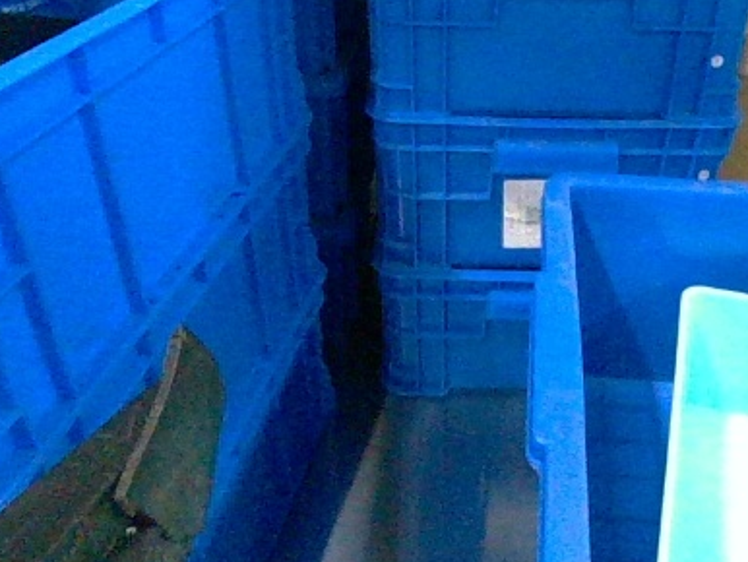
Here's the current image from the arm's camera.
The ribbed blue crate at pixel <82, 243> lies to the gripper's left.
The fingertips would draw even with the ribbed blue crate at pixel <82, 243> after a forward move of 225 millimetres.
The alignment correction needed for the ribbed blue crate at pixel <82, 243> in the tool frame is 193 millimetres to the left and 128 millimetres down.
